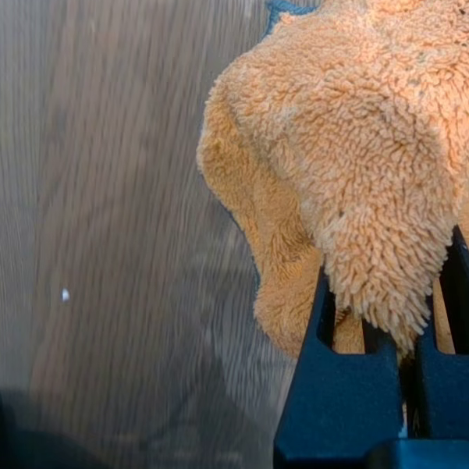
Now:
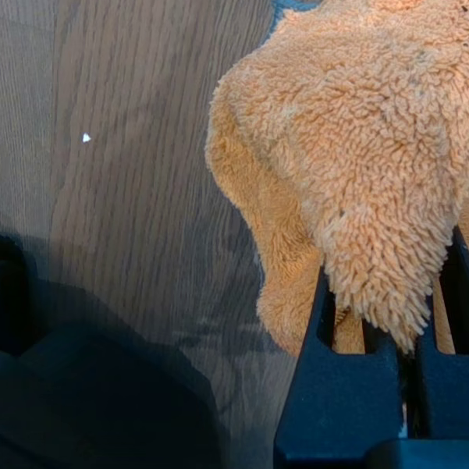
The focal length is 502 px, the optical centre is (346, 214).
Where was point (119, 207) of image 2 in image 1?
[96, 354]
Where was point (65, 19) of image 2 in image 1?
[47, 196]
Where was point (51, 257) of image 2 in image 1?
[30, 406]
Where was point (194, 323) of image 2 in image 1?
[171, 458]
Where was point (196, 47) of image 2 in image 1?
[164, 211]
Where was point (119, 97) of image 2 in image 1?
[95, 257]
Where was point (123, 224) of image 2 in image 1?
[100, 370]
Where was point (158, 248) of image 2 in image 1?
[134, 390]
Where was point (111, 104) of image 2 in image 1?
[88, 265]
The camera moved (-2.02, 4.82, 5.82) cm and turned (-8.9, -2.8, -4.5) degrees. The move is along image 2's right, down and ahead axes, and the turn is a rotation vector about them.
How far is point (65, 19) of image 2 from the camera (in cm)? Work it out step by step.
In image 1: (47, 196)
Lens distortion: small
With the camera's turn undone = (47, 196) rotated by (8.9, 2.8, 4.5) degrees = (79, 96)
Parallax in y = 96 - 19 = 77 px
Pixels from centre = 96 - 214 = -118 px
Depth = (focal length * move down - pixels from centre * move ahead) / parallax = (502 * 4.82 - (-118) * 5.82) / 77 = (2419.64 - (-686.76)) / 77 = 3106.4 / 77 = 40.3 cm
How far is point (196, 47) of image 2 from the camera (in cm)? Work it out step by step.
In image 1: (164, 211)
Lens distortion: small
With the camera's turn undone = (164, 211) rotated by (8.9, 2.8, 4.5) degrees = (193, 120)
Parallax in y = 120 - 47 = 73 px
Pixels from centre = 120 - 214 = -94 px
Depth = (focal length * move down - pixels from centre * move ahead) / parallax = (502 * 4.82 - (-94) * 5.82) / 73 = (2419.64 - (-547.08)) / 73 = 2966.72 / 73 = 40.6 cm
